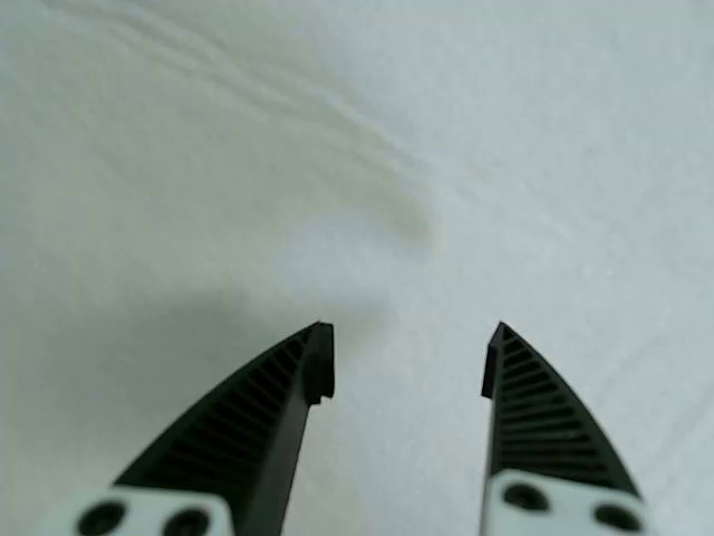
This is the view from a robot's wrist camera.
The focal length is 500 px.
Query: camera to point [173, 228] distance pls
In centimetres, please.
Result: roughly 15.8 centimetres
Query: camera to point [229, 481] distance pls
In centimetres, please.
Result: roughly 8.2 centimetres
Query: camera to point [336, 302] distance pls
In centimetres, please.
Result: roughly 15.9 centimetres
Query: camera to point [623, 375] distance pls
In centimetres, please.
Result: roughly 15.5 centimetres
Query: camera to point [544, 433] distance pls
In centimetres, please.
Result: roughly 9.1 centimetres
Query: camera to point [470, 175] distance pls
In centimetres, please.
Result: roughly 14.6 centimetres
